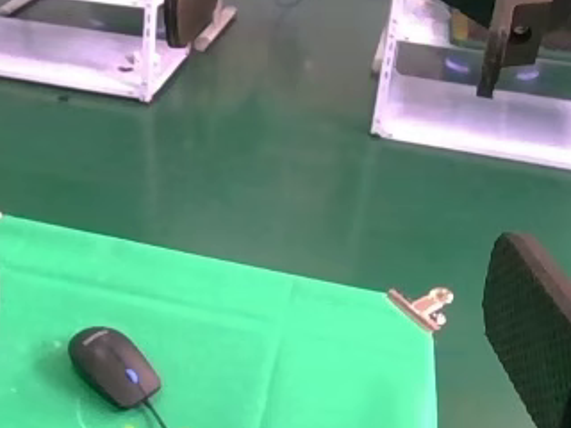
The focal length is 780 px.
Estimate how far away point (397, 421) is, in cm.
124.8
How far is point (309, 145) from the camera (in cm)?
249.0
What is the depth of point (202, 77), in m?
2.863
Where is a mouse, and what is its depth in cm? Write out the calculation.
Location: (109, 362)
Endpoints: (92, 386), (134, 344)
Size in the image = √((134 - 92)² + (386 - 344)²) = 59 px
Real size ≈ 9.3 cm
Depth = focal length × real size / size in the image = 780 × 9.3 / 59 = 122.9 cm
